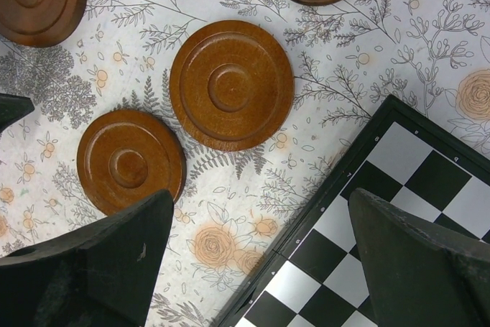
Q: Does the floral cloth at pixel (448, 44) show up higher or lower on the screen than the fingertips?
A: higher
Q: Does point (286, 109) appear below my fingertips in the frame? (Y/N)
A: N
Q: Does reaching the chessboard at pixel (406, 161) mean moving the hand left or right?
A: right
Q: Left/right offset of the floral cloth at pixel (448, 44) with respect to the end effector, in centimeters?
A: right 14.7 centimeters
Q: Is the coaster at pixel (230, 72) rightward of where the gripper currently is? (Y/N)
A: N
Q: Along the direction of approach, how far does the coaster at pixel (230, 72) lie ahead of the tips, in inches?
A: approximately 5.7 inches
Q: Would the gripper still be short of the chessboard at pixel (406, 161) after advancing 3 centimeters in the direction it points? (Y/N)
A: Y
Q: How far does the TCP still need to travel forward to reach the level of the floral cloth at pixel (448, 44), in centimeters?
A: approximately 14.1 centimeters
